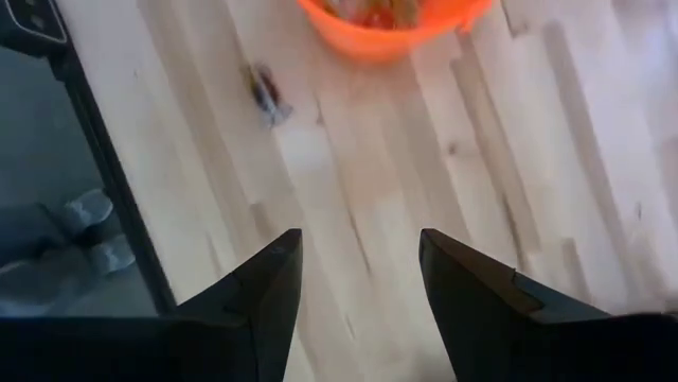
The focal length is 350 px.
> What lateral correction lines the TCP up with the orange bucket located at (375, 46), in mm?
Right 11 millimetres.
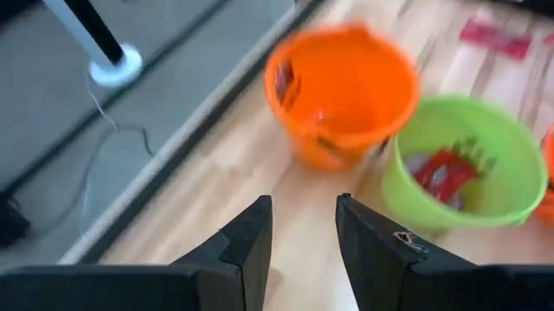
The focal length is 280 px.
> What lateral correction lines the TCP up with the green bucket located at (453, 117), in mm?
Right 201 millimetres.
